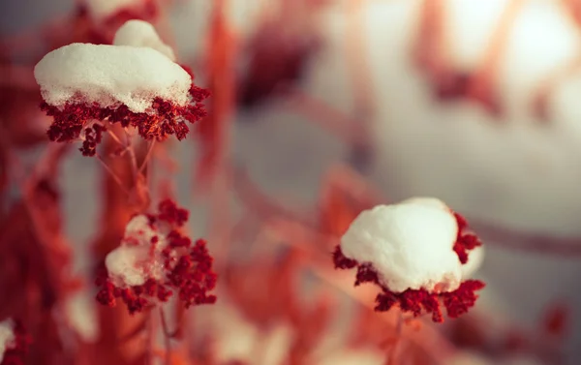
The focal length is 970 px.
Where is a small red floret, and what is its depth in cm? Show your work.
Location: (175, 269)
Opposite edges: (110, 306), (205, 242)
Apparent span = sqrt((205 - 110)^2 + (306 - 242)^2) = 115 px
Real span: about 3.7 cm
Distance = focal length * real span / apparent span = 970 * 3.7 / 115 = 31.2 cm
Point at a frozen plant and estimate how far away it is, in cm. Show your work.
Location: (115, 93)
Opposite edges: (40, 85), (204, 97)
Apparent span = sqrt((204 - 40)^2 + (97 - 85)^2) = 164 px
Real span: about 4.8 cm
Distance = focal length * real span / apparent span = 970 * 4.8 / 164 = 28.4 cm
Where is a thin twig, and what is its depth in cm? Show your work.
Location: (112, 173)
Opposite edges: (96, 154), (129, 194)
Apparent span = sqrt((129 - 96)^2 + (194 - 154)^2) = 52 px
Real span: about 1.6 cm
Distance = focal length * real span / apparent span = 970 * 1.6 / 52 = 29.8 cm
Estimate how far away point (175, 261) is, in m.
0.314
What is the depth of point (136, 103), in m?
0.283
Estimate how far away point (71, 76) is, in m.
0.282
